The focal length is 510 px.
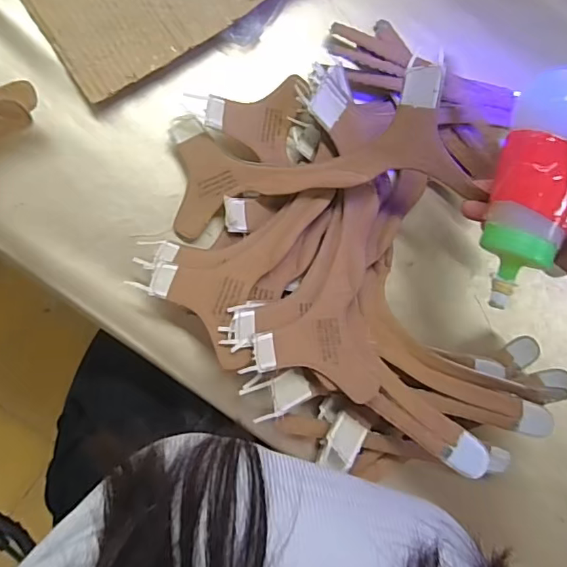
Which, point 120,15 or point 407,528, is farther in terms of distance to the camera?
point 120,15

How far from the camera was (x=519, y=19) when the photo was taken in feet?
1.494

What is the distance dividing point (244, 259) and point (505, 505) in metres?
0.343

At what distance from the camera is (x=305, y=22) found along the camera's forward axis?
0.423 metres

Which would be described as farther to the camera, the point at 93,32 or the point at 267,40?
the point at 267,40

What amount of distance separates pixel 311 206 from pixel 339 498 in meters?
0.207

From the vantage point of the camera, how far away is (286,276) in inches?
16.03

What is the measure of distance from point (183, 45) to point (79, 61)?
8.5cm

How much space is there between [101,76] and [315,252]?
8.81 inches

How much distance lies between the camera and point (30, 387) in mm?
1214

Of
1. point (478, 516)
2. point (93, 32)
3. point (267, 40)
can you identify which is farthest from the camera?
point (478, 516)

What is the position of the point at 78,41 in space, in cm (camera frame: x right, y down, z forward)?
(-16.6, -19.6, 38.0)

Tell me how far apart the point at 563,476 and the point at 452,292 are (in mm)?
186

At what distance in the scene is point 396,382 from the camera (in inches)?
15.87

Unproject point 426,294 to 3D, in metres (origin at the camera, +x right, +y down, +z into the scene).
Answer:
(0.128, 0.006, 0.461)

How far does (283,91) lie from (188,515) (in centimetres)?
30.4

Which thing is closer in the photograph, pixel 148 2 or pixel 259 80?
pixel 148 2

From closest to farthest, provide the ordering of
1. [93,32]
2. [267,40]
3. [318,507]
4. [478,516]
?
[318,507]
[93,32]
[267,40]
[478,516]

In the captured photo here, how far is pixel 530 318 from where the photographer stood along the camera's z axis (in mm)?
475

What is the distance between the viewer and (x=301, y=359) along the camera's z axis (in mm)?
389

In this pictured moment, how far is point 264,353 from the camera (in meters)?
0.380

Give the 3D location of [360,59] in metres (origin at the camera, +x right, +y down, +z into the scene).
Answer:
(0.067, -0.194, 0.408)

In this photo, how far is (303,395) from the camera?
1.343ft
